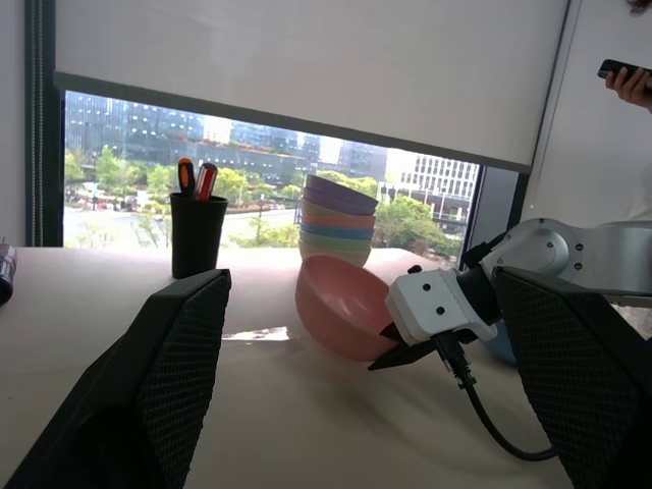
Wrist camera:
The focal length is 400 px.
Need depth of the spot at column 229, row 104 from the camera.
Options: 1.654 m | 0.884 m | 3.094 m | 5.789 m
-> 0.884 m
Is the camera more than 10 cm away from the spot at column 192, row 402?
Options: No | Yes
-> No
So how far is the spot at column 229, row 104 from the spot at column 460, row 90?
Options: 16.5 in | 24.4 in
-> 24.4 in
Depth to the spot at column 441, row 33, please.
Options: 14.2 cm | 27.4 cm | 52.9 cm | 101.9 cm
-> 101.9 cm
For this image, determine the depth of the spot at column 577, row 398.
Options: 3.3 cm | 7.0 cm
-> 7.0 cm
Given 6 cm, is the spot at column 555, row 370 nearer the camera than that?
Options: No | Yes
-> No
